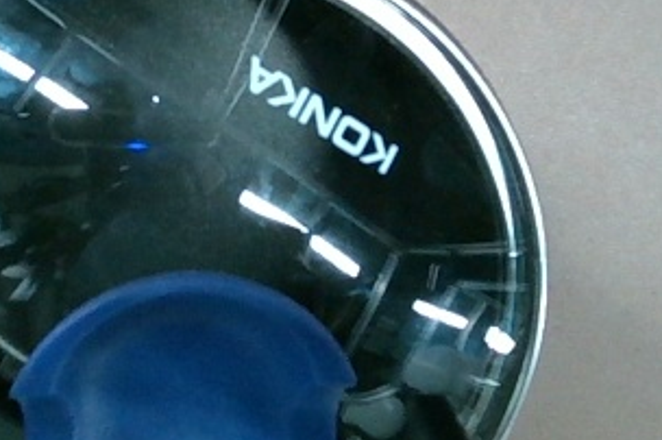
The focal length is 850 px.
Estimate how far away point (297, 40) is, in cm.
21.0
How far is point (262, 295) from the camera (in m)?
0.140
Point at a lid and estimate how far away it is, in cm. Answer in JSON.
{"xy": [114, 105], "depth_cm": 22.1}
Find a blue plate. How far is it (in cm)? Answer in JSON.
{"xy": [181, 399], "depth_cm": 14.1}
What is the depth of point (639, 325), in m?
0.300
